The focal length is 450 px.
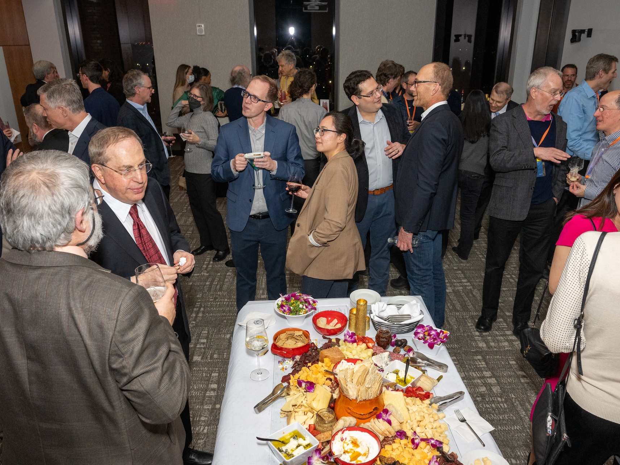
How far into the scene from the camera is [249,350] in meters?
1.88

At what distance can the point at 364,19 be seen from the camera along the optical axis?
300 inches

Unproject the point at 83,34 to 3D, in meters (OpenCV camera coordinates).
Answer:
(-4.02, -3.51, 7.87)

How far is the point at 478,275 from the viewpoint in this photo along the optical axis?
4.28 metres

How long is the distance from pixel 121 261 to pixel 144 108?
2.68m

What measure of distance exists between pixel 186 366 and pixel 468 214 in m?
3.66

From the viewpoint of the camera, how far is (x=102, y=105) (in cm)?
446

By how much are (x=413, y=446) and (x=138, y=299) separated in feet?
3.10

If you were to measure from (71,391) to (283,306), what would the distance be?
3.52 feet

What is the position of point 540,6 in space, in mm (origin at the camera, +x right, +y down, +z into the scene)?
(3625, -3548, 7022)

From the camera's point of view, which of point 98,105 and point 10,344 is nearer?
point 10,344

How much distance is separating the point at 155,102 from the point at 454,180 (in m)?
7.80

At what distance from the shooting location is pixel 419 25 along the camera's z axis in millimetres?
7778

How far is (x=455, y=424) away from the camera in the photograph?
152 centimetres

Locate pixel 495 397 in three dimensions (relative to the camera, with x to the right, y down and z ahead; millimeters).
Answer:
(1136, 1009, 2728)

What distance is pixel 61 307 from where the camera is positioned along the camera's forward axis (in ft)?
3.67

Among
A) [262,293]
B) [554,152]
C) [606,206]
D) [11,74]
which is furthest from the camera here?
[11,74]

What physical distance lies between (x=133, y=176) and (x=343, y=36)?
22.2ft

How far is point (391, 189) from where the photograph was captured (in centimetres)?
345

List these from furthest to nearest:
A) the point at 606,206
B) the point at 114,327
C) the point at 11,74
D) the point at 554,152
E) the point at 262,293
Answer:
the point at 11,74 > the point at 262,293 > the point at 554,152 > the point at 606,206 > the point at 114,327

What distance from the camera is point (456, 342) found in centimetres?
327

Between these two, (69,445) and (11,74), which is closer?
(69,445)

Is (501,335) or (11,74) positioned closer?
(501,335)
